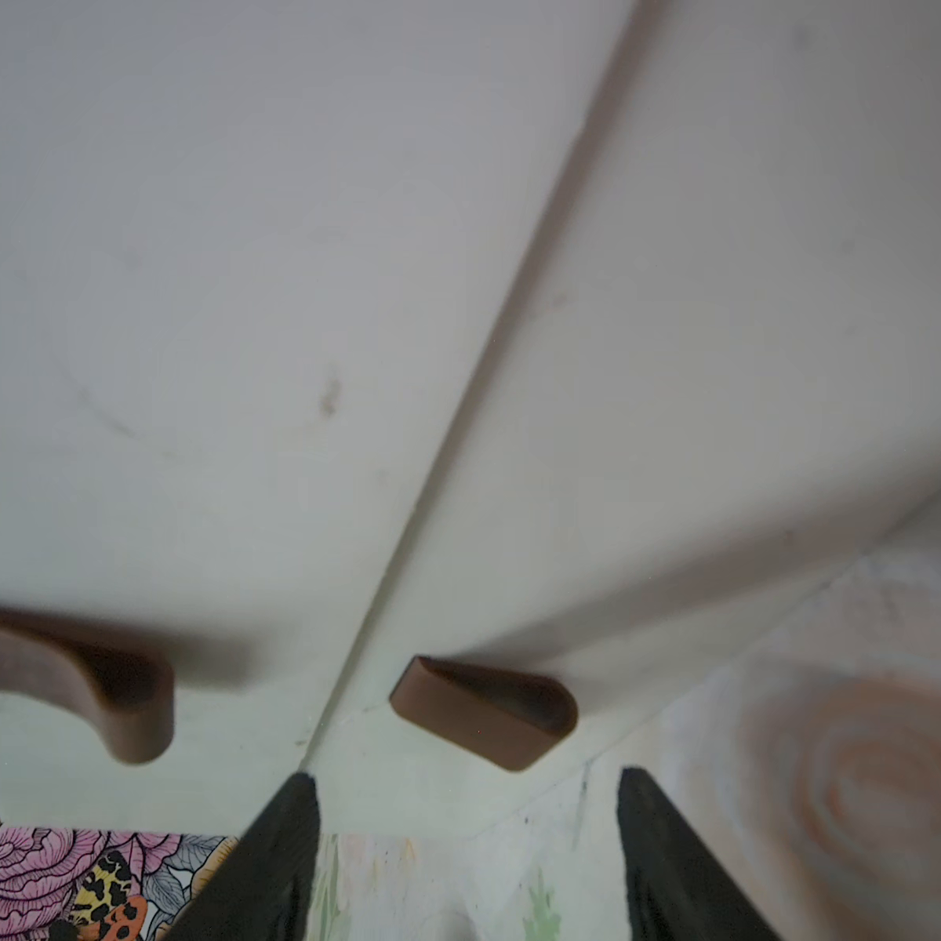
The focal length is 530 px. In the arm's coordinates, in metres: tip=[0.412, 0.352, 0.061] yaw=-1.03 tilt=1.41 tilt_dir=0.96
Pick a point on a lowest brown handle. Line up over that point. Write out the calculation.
Lowest brown handle: pixel (484, 720)
Spot straight below the gripper: (468, 792)
Error right in the image ≈ -0.004 m
Error up in the image ≈ 0.013 m
Image right, in the arm's axes = (cos(yaw), sin(yaw)) = (cos(-1.03), sin(-1.03)) = (0.515, -0.857)
Image up, in the arm's axes = (-sin(yaw), cos(yaw)) = (0.857, 0.515)
Move = error right × image right + error up × image up = -0.004 × (0.515, -0.857) + 0.013 × (0.857, 0.515) = (0.009, 0.010) m
New position = tip + move = (0.412, 0.352) + (0.009, 0.010) = (0.421, 0.362) m
Length of the move = √(0.009² + 0.010²) = 0.013 m
Lined up before moving (within 0.02 m)? 0.013 < 0.02, so yes
